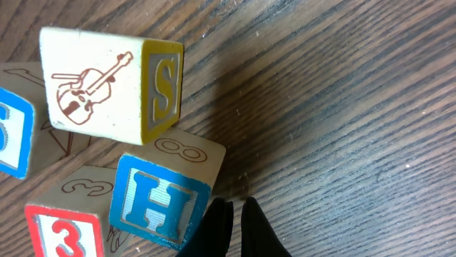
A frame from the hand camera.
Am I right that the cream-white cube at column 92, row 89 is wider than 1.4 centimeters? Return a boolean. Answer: True
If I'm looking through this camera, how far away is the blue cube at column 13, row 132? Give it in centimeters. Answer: It's roughly 7.3 centimeters from the lens.
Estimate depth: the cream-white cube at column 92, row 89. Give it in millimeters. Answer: Estimated at 64 millimeters.
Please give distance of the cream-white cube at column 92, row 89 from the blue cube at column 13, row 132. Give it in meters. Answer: Straight line: 0.034 meters.
